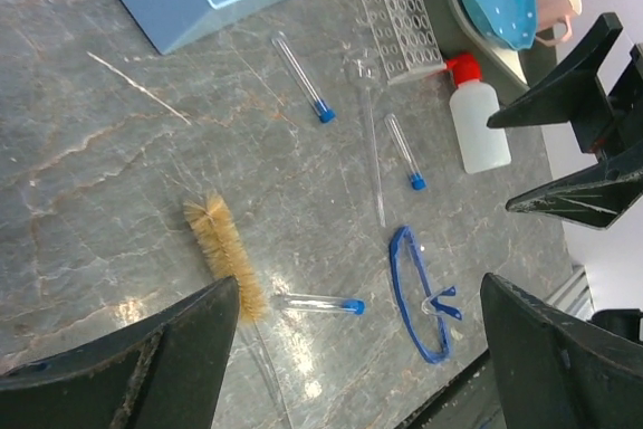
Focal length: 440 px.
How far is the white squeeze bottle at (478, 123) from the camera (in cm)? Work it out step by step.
Physical size ≈ 14.9 cm
Edge pixels: (462, 54), (489, 169)
Size in pixels = sqrt((489 - 462)^2 + (169 - 54)^2) = 118 px
Depth = focal length * physical size / size in pixels = 440 * 14.9 / 118 = 55.6 cm
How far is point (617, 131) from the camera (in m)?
0.338
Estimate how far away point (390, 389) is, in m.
0.410
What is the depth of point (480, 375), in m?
0.527
